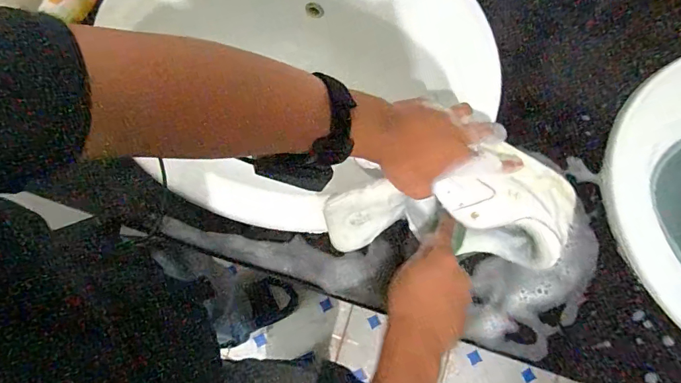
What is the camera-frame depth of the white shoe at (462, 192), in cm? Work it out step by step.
Edge pixels: (327, 200), (573, 222)
Real size parallel to the image plane ≈ 26.4 cm
Apparent size = √((573 - 327)² + (222 - 200)²) = 247 px
Focal length ≈ 430 px
Depth = focal length · real size / apparent size = 430 · 26.4 / 247 = 46.0 cm
